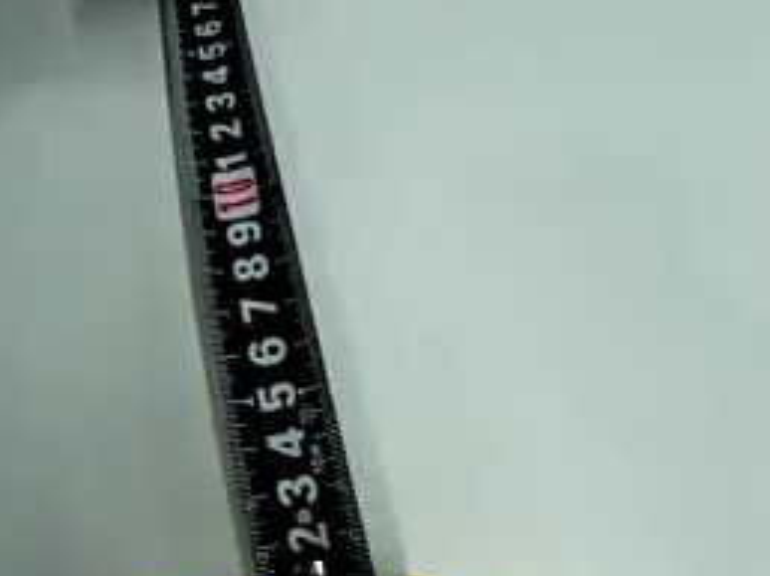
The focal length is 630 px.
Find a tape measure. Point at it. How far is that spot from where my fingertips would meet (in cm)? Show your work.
Where the fingertips would meet: at (345, 560), depth ≈ 12.5 cm
Tape measure: at (279, 434), depth ≈ 11.4 cm
Forward = object depth - fingertip depth = 11.4 - 12.5 = -1.1 cm
Right of the fingertips ≈ -1.3 cm
Down from the fingertips ≈ -3.2 cm
Distance = √(forward² + right² + down²) = √((-1.1)² + (-1.3)² + (-3.2)²) = 3.6 cm
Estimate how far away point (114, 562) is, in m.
0.13
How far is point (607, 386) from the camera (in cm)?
13.7
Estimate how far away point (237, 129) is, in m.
0.14
